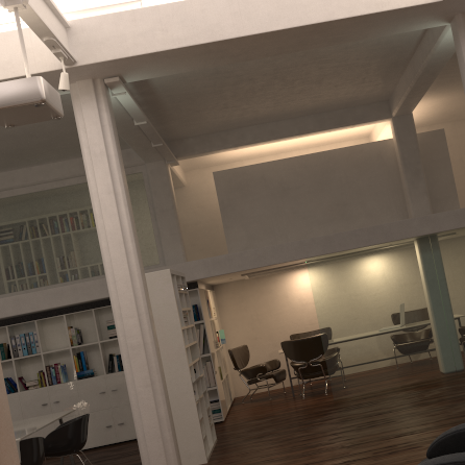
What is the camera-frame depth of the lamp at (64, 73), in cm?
984.4
